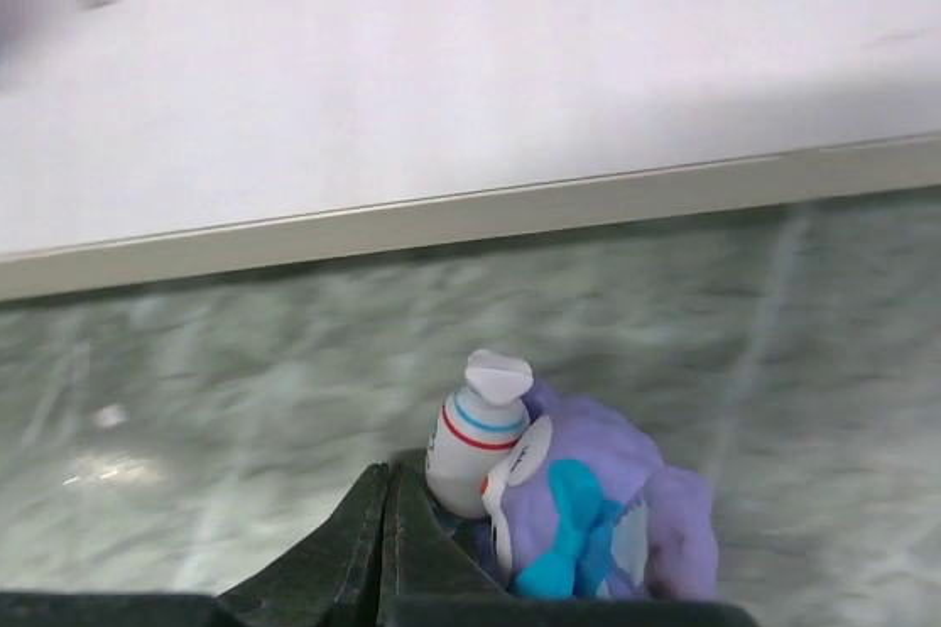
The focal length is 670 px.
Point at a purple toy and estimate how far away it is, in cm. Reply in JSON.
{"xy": [593, 519], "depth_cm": 10.4}
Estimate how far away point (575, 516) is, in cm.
10.3
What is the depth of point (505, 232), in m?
0.11
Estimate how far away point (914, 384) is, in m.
0.14
